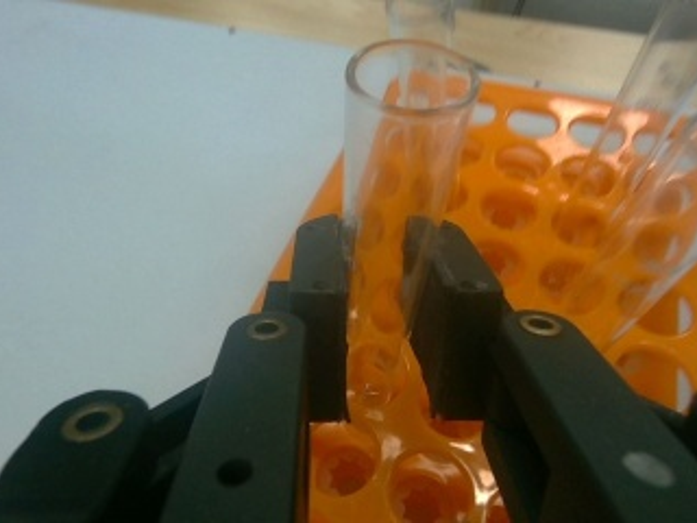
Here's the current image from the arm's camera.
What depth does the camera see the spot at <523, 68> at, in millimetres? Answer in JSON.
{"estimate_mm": 307}
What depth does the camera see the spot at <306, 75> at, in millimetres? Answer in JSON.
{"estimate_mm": 286}
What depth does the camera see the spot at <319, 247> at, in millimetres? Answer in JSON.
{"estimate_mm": 89}
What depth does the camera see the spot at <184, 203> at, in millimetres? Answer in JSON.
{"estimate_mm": 231}
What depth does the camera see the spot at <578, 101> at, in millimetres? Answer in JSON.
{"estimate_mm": 182}
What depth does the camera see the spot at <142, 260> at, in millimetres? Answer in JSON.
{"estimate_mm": 213}
